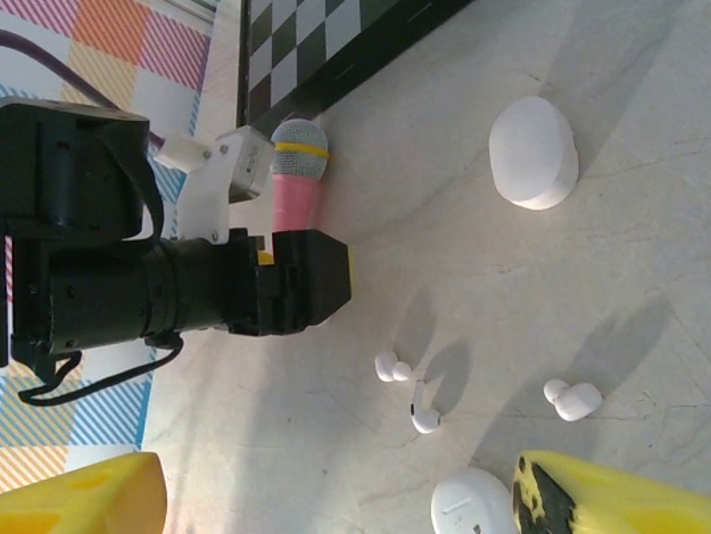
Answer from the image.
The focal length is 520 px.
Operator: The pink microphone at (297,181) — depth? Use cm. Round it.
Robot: 42 cm
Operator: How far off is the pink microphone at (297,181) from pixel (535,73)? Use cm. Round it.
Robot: 19 cm
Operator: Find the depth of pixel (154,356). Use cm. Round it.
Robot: 73 cm
